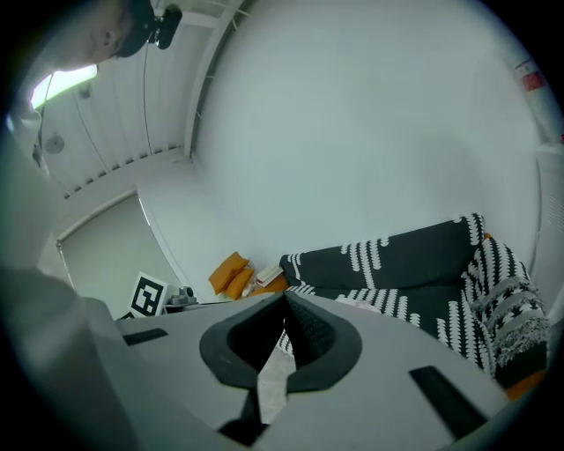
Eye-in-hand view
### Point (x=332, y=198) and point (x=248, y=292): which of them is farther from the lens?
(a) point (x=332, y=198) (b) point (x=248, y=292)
b

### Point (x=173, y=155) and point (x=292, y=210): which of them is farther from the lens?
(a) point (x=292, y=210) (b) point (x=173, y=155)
b

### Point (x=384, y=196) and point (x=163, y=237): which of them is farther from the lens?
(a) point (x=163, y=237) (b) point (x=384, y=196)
a

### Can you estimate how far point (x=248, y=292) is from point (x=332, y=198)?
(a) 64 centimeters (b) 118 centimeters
b

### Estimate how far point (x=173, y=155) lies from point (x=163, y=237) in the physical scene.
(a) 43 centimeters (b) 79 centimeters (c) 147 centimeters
c

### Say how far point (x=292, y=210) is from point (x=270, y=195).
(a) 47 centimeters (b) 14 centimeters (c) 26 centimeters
c

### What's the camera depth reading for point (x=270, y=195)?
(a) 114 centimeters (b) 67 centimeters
a

